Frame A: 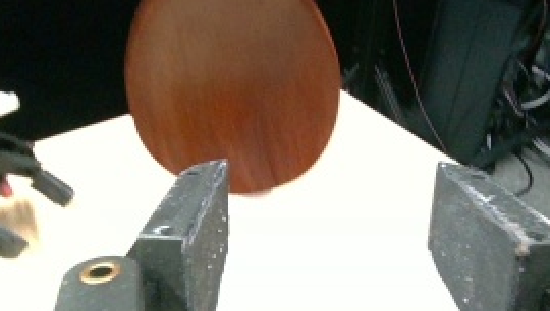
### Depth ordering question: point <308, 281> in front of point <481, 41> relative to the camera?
Yes

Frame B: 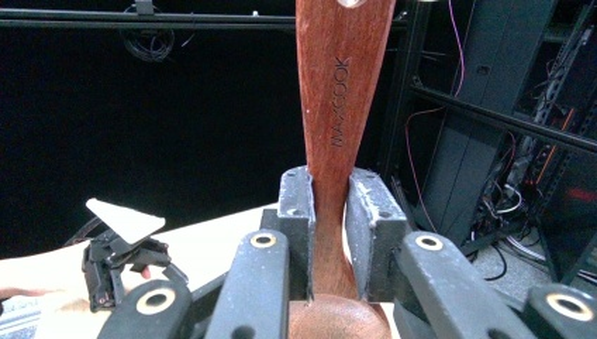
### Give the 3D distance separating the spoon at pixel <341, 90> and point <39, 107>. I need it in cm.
They're about 106.4 centimeters apart.

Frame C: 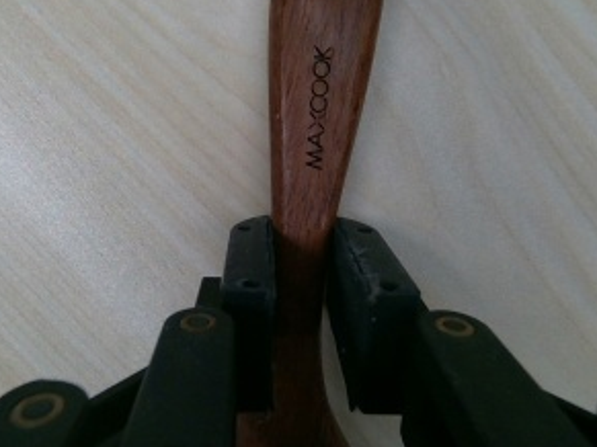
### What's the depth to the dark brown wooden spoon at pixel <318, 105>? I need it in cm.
The dark brown wooden spoon at pixel <318, 105> sits about 8.2 centimeters away.

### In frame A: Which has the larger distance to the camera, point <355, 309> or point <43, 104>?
Probably point <43, 104>.

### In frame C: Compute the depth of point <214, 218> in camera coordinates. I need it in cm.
10.8 centimeters.

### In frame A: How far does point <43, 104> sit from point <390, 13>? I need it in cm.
Roughly 98.8 centimeters.

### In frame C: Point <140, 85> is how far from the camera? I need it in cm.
About 10.2 centimeters.

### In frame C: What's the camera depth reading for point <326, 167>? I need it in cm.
I'd say 8.5 centimeters.

